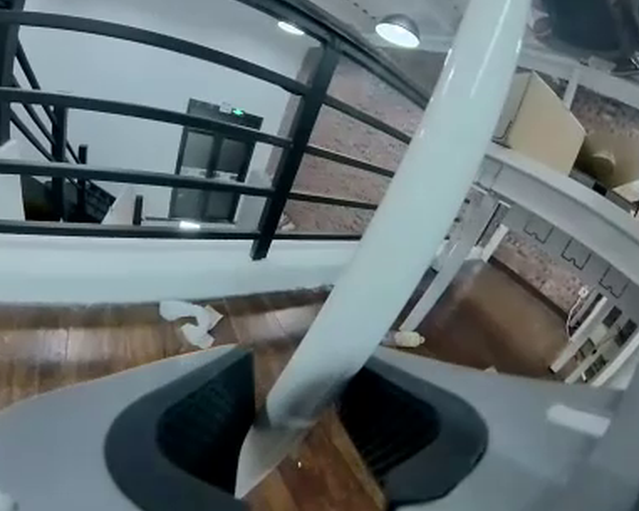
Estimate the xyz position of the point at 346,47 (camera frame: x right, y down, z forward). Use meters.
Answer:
(0.101, -0.640, 0.635)

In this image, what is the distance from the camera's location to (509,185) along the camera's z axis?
15.62 inches

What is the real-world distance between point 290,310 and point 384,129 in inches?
32.58

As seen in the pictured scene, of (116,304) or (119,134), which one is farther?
(119,134)

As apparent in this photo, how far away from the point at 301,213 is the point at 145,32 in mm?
5196

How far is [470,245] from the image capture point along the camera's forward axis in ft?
3.018

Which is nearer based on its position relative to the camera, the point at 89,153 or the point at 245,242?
the point at 245,242

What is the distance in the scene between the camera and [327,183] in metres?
4.884

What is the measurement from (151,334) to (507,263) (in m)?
3.490

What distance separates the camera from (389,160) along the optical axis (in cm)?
387.0

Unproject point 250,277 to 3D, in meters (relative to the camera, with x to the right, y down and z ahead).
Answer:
(-0.262, 0.087, 0.951)

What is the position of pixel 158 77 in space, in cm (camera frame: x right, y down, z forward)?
(-309.6, -343.1, 359.6)

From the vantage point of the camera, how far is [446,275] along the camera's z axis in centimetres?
99.2

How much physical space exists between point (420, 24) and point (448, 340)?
15.602 feet

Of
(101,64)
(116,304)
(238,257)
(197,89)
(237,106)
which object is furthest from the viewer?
(237,106)

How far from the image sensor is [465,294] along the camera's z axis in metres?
1.822

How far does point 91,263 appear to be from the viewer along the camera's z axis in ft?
1.945

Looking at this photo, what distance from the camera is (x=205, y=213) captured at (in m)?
6.172

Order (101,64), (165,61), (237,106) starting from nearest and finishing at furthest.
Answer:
(101,64) < (165,61) < (237,106)

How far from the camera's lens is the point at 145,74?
339.9 centimetres

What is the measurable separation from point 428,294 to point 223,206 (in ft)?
20.730

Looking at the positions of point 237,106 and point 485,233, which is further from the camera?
point 237,106

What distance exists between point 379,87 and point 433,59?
1.044 metres
